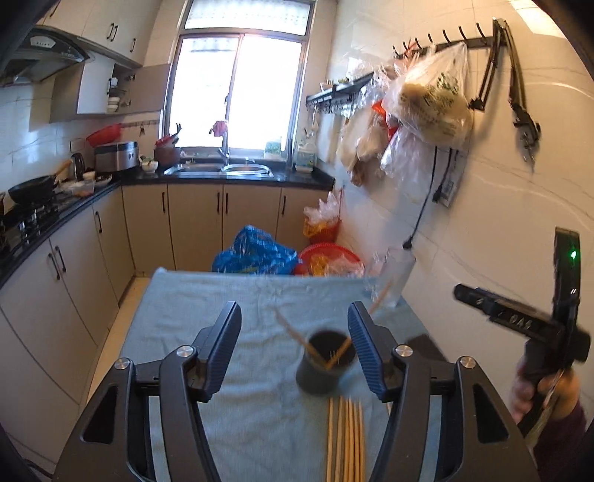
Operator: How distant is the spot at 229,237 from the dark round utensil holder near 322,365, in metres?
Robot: 1.291 metres.
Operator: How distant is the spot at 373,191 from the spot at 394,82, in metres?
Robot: 0.581 metres.
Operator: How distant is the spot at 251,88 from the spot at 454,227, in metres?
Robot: 1.833 metres.
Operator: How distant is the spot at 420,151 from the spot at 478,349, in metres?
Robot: 0.637 metres.
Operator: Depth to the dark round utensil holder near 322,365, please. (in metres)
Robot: 0.316 metres.
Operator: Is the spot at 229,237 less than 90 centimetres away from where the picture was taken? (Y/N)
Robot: N.
